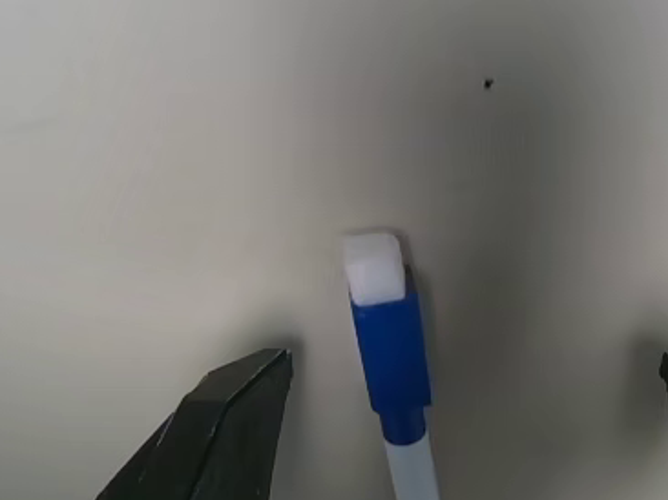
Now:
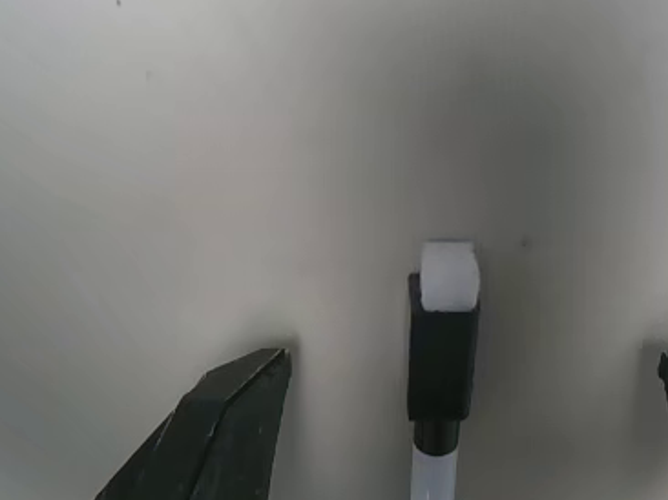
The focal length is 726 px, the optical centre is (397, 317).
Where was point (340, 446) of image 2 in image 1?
[622, 495]
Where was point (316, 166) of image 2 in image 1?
[596, 275]
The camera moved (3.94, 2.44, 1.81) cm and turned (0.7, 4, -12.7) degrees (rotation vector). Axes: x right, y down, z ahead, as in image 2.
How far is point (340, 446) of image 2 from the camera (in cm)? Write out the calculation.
In image 1: (622, 495)
Lens distortion: small
Without the rotation = (622, 495) rotated by (-0.7, -4, 12.7) degrees = (524, 540)
Disparity in x = 524 − 340 = 184 px
Pixels from centre = 524 − 397 = 127 px
Depth = (focal length × move right − pixels from centre × move ahead) / disparity = (726 × 3.94 − 127 × 1.81) / 184 = (2860.44 − 229.87) / 184 = 2630.57 / 184 = 14.3 cm
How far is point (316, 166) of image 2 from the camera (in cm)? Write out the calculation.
In image 1: (596, 275)
Lens distortion: small
Without the rotation = (596, 275) rotated by (-0.7, -4, 12.7) degrees = (546, 323)
Disparity in x = 546 − 316 = 230 px
Pixels from centre = 546 − 397 = 149 px
Depth = (focal length × move right − pixels from centre × move ahead) / disparity = (726 × 3.94 − 149 × 1.81) / 230 = (2860.44 − 269.69) / 230 = 2590.75 / 230 = 11.3 cm
